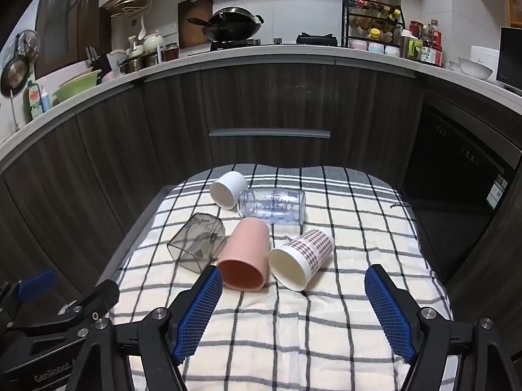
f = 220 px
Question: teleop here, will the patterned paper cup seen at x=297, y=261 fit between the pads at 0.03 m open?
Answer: no

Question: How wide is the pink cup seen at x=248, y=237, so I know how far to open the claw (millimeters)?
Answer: around 67 mm

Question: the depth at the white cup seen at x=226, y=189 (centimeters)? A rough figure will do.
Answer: around 44 cm

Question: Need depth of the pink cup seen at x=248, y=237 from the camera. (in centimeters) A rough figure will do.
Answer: around 33 cm

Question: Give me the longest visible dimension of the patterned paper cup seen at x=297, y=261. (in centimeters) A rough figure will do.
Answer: around 10 cm

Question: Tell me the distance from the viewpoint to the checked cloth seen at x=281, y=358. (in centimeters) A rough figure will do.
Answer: around 24 cm

